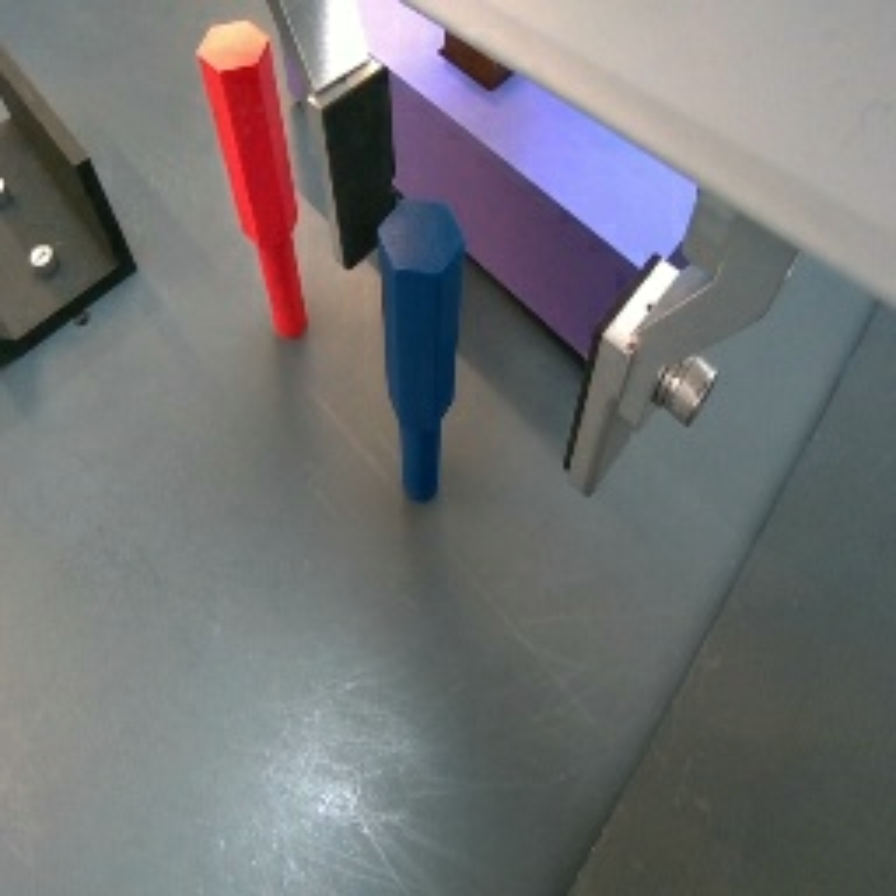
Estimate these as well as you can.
- What's the end-to-end length of the slim dark blue cylindrical peg?
- 96 mm.
